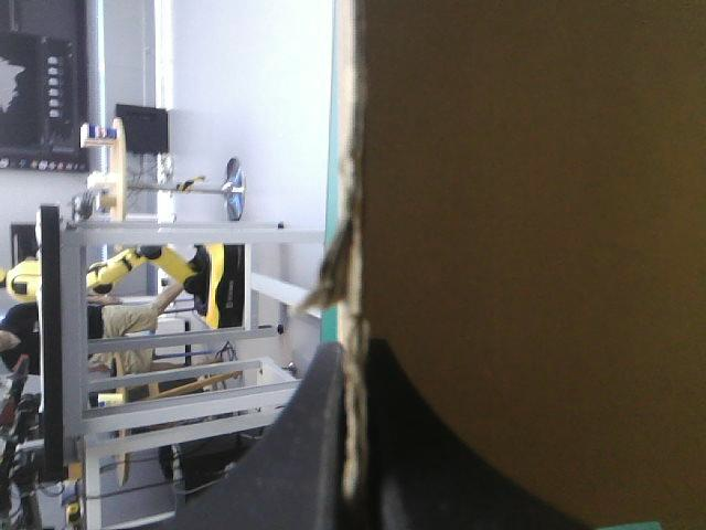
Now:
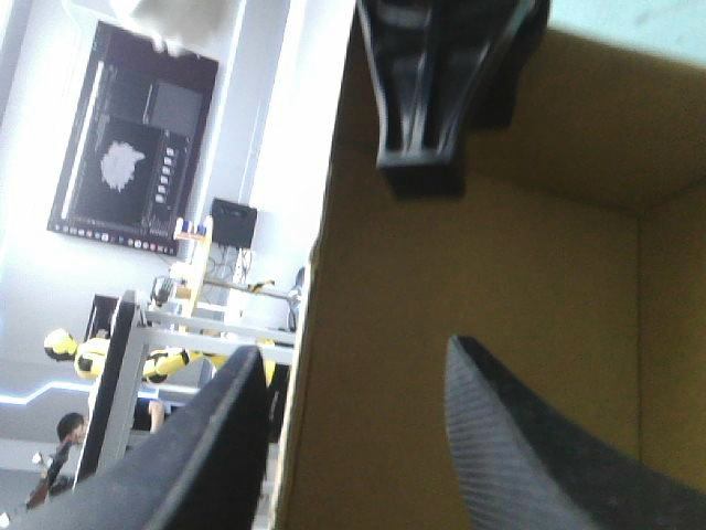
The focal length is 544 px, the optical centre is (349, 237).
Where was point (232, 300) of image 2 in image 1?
[162, 205]
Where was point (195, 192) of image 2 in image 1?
[93, 99]
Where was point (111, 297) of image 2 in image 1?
[29, 223]
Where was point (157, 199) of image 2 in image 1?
[51, 114]
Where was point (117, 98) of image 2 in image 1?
out of view
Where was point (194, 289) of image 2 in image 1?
[119, 196]
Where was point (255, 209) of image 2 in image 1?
[164, 109]
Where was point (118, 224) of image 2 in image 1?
[15, 147]
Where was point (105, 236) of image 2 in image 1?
[4, 162]
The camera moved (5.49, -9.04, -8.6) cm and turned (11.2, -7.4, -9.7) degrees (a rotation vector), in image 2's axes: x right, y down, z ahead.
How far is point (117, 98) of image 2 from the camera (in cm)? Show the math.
Match in image 1: out of view, so can't triangulate
Depth by eye ≈ 470.4 cm
